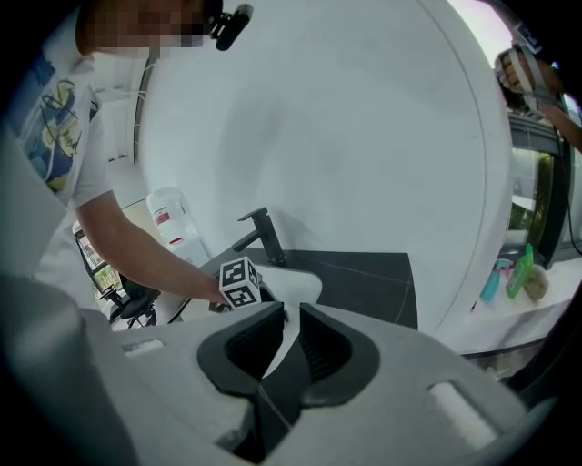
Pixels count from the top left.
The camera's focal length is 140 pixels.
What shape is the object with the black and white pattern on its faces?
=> It is shaped like a cube.
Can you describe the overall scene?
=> A person in a white T-shirt with a colorful print stands on the left, reaching toward a dark counter with a black faucet against a white wall. Colorful bottles sit on a ledge to the right, near a window. The black jaws of a gripper are visible in the foreground.
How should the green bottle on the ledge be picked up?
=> Grip it gently and keep it upright.
Tell me how far it is between the spot at pixel column 204, row 230 and the spot at pixel column 197, row 204. Answer in cm.
=> 19.4 cm
Estimate the camera's range to the spot at pixel column 408, row 158. Answer in cm.
=> 22.3 cm
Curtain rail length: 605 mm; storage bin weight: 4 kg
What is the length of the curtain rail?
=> The curtain rail is 605 mm long.
How far does the spot located at column 169, row 216 sit from the spot at pixel column 362, row 278, in cm?
=> 119.3 cm
